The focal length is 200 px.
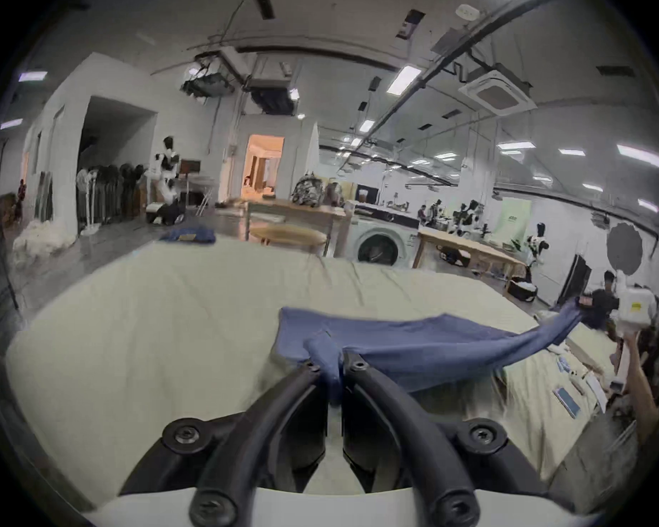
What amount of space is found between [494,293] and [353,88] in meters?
8.46

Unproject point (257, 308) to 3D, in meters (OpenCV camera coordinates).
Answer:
(-0.190, 0.118, 0.509)

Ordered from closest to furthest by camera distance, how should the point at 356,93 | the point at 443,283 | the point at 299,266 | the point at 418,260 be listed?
the point at 299,266
the point at 443,283
the point at 418,260
the point at 356,93

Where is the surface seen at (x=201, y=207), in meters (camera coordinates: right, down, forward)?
(-2.860, -1.253, 3.865)

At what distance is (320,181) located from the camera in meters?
1.70

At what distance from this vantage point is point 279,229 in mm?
1951

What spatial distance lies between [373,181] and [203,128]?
21.252 feet

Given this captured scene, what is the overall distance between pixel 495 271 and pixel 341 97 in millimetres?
8175

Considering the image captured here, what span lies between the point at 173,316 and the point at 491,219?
26.980 feet

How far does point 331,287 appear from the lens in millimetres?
722

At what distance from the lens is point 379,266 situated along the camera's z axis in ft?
3.46

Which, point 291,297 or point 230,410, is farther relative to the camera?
point 291,297

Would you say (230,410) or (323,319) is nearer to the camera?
(230,410)

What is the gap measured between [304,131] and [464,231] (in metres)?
5.36

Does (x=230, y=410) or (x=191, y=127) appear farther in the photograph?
(x=191, y=127)

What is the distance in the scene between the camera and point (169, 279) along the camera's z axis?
0.50m

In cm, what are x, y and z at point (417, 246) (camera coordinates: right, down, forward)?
(80.1, -15.8, 173.9)

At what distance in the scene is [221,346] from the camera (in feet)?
1.16

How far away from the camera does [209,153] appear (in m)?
4.72

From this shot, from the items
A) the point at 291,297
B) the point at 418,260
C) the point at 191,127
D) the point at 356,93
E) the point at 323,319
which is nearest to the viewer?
the point at 323,319

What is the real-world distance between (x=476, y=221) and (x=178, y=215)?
597.8 centimetres

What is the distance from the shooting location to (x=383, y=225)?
155.7 centimetres

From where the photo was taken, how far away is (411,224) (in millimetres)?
1575
